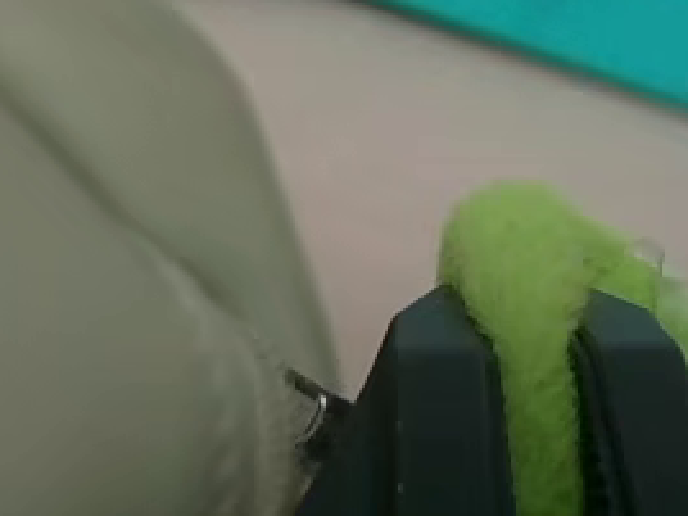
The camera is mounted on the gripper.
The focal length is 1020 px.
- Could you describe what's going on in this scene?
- A dark gripper is pinching a fuzzy, lime-green item above a pale, pinkish surface. A large, soft-looking greyish-beige item with a small metal piece near its edge fills the left side, and a flat teal area shows at the top right. The view is close-up and somewhat blurry.
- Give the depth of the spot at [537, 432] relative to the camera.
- Approximately 0.074 m.
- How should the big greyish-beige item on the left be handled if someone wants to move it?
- Grasp it gently by a fold or edge, taking care not to snag the small metal piece near it.
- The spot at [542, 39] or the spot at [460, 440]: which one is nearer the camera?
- The spot at [460, 440].
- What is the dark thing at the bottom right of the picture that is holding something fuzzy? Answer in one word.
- Gripper
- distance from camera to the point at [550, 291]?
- Approximately 0.083 m.
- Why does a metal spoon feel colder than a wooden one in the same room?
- Metal conducts heat away from your hand faster than wood does, so it feels colder even at the same temperature.
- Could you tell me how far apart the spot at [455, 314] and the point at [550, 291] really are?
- Approximately 0.008 m.
